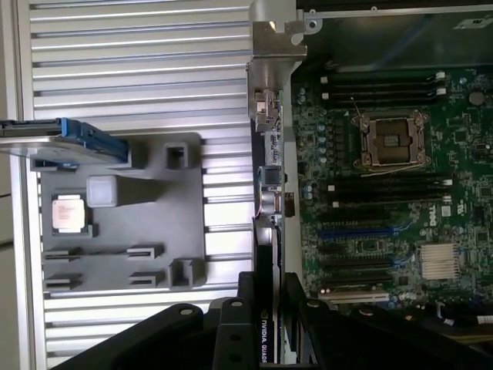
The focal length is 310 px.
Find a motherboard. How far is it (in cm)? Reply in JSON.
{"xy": [394, 146], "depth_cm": 38.9}
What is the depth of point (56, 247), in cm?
40.3
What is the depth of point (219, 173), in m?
0.412
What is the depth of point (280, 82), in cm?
15.6
